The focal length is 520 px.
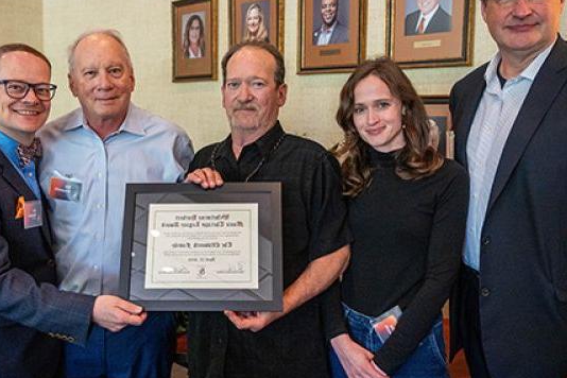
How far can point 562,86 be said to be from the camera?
1.36 meters

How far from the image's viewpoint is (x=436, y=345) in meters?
1.48

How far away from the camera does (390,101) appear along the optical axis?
1.49 meters

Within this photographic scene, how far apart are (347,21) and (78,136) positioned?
140cm

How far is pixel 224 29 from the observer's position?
3.03 metres

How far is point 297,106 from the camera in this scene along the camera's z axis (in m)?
2.77

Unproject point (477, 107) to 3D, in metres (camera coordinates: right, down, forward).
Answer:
(0.58, -0.25, 1.60)

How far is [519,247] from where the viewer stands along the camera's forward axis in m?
1.40

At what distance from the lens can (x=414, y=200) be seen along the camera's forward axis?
1.46m

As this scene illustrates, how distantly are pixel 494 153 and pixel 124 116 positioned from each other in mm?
1222

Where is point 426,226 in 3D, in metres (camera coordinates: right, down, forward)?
(0.39, 0.10, 1.46)

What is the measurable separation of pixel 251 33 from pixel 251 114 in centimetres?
149

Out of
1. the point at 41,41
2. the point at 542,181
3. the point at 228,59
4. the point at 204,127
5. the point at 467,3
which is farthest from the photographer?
the point at 41,41

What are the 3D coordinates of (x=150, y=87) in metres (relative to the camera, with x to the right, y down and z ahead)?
(-0.90, -0.68, 3.42)

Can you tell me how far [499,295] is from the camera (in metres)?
1.43

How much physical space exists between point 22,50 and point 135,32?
198 centimetres

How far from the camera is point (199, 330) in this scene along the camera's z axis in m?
1.59

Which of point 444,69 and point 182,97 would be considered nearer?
point 444,69

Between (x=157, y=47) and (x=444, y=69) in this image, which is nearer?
(x=444, y=69)

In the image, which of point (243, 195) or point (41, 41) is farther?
point (41, 41)

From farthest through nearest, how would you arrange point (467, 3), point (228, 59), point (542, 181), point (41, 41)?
point (41, 41)
point (467, 3)
point (228, 59)
point (542, 181)

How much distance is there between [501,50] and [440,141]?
0.80 meters

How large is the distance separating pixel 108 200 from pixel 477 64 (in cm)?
158
